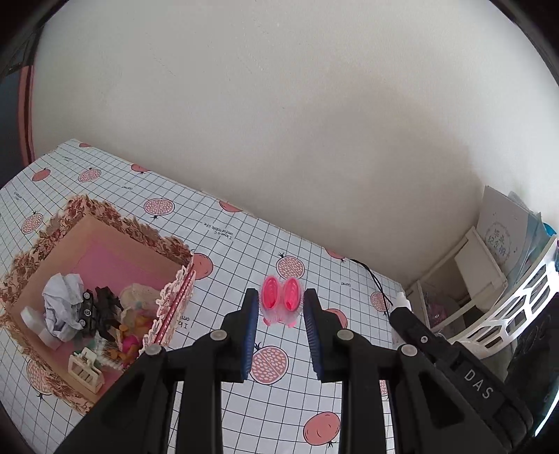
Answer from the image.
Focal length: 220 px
> does the floral cardboard box at [174, 304] exceed 13 inches in distance from the camera
Return a boolean.
false
> does the pink double hair roller at [281, 300] exceed 10 inches in distance from the camera
Return a boolean.
false
> does the point at [310, 419] exceed 6 inches in distance from the camera
Return a boolean.
true
